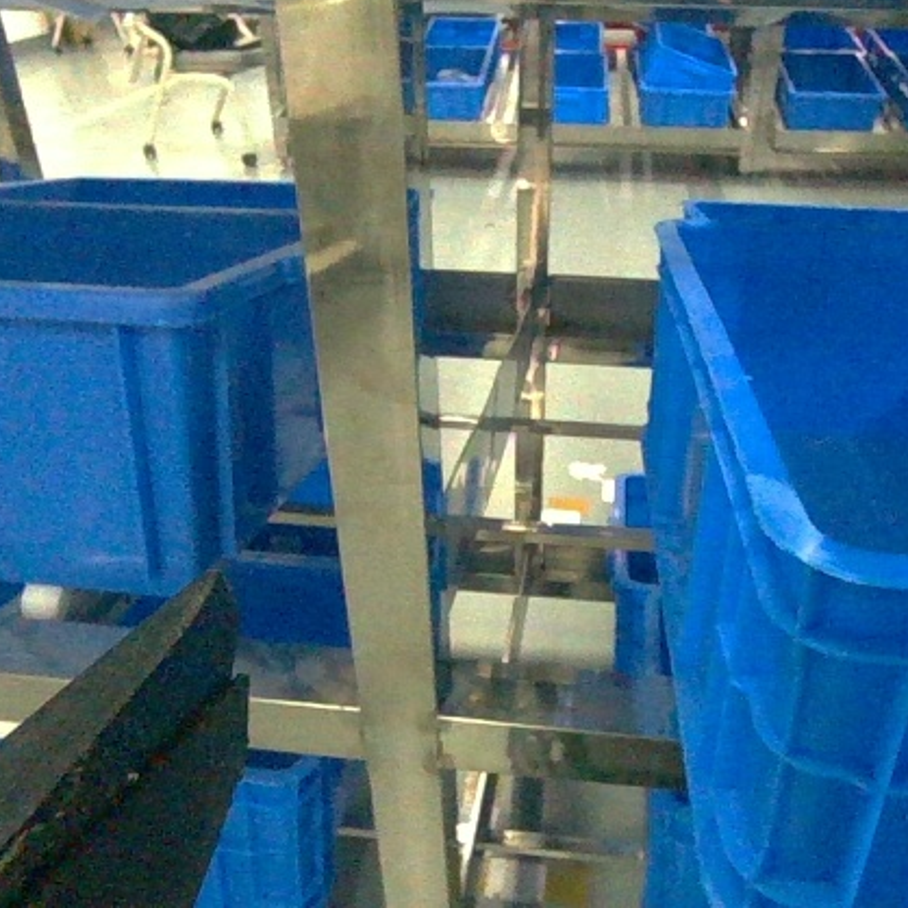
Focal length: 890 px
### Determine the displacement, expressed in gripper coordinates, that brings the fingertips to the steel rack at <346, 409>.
Left 3 in, then down 4 in, then forward 8 in.

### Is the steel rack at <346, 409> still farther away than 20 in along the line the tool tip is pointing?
No.

